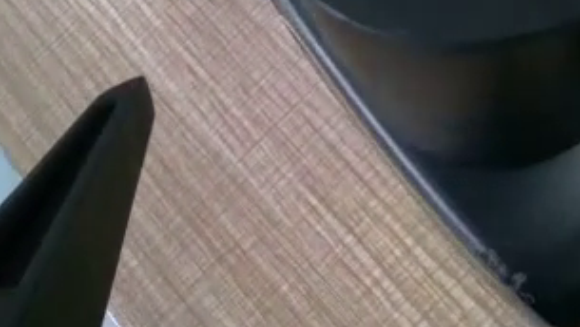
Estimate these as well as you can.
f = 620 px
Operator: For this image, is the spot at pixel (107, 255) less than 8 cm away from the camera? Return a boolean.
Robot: false
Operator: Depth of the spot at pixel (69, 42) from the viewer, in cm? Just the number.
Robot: 23
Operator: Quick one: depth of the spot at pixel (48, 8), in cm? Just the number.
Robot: 23
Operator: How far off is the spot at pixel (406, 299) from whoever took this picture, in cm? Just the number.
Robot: 17
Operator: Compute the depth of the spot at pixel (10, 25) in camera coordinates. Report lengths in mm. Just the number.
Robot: 236
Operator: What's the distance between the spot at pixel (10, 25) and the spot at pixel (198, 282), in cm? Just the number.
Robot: 13
